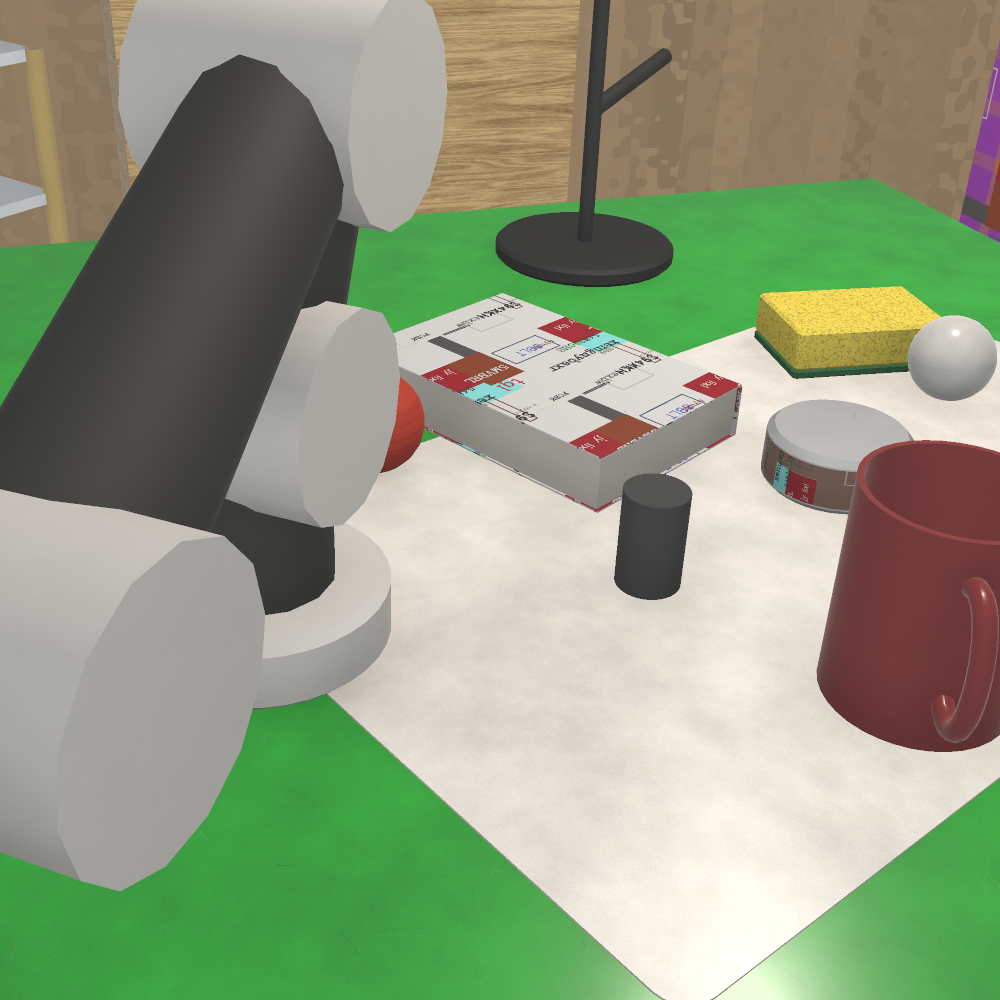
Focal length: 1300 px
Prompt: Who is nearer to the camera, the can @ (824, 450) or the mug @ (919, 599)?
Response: the mug

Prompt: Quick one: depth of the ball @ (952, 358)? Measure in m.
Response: 0.844 meters

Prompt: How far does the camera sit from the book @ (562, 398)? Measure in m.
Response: 0.780 meters

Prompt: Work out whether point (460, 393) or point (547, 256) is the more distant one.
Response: point (547, 256)

